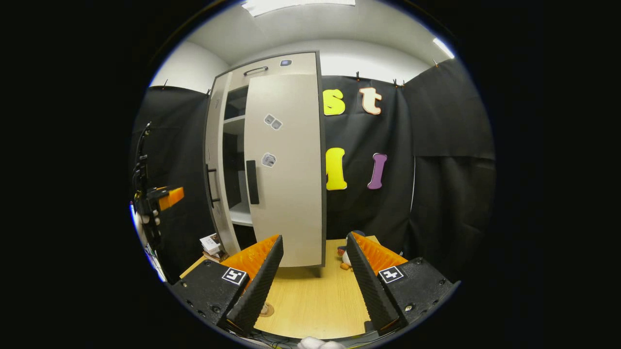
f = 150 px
Question: What distance separates the point at 367,106 from the camera?
Answer: about 0.846 m

Question: What distance separates the point at 360,261 from the camera?
Answer: about 0.095 m

Question: What distance separates the point at 353,291 from the camera?
Answer: about 0.428 m

Question: What distance separates the point at 393,116 from the camera?
Answer: about 0.855 m

Question: What distance separates the point at 316,77 from the camera?
Answer: about 0.370 m

Question: What distance separates the point at 374,109 from the camera?
Answer: about 0.848 m

